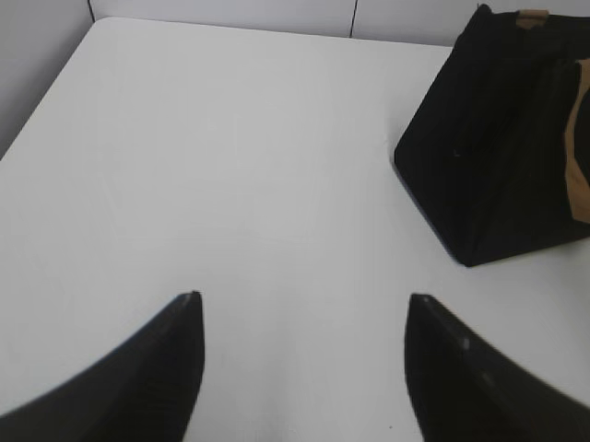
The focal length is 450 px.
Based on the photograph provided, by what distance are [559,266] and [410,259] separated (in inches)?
5.46

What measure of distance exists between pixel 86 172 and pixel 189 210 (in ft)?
0.371

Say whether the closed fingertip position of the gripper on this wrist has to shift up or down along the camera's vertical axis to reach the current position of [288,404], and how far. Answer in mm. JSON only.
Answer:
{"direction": "down", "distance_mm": 102}

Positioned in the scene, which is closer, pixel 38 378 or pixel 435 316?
pixel 435 316

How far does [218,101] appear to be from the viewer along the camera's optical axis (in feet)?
1.802

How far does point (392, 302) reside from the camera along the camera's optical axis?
37.4 cm

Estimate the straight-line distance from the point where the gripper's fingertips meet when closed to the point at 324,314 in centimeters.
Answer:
24.6

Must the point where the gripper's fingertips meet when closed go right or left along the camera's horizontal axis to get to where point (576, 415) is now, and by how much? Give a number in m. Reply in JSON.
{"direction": "right", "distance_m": 0.039}

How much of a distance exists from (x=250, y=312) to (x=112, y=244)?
13.6 centimetres

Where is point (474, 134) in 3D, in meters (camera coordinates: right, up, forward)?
(0.141, 0.059, 0.365)

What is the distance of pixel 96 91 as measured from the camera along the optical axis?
0.539 meters

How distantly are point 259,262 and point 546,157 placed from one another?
23.9 centimetres

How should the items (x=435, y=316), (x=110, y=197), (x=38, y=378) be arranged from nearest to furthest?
(x=435, y=316) < (x=38, y=378) < (x=110, y=197)

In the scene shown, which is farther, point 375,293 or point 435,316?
point 375,293

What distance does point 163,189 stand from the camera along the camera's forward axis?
439mm

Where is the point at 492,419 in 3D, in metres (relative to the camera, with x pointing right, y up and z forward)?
(0.030, -0.033, 0.071)

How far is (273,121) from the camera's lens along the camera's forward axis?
1.749 ft

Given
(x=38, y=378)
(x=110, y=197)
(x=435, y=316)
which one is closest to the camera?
(x=435, y=316)

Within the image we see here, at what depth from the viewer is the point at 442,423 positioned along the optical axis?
94mm

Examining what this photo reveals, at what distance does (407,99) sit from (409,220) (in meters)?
0.216

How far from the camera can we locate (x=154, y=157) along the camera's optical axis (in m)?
0.469

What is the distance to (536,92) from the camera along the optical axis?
31.5 centimetres

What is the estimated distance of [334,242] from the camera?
41.3 centimetres

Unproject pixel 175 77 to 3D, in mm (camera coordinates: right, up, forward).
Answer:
(-155, 165, 575)

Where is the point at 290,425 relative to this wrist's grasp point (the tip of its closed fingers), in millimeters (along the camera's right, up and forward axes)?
(-7, -112, 181)

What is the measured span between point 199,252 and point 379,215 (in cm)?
17.5
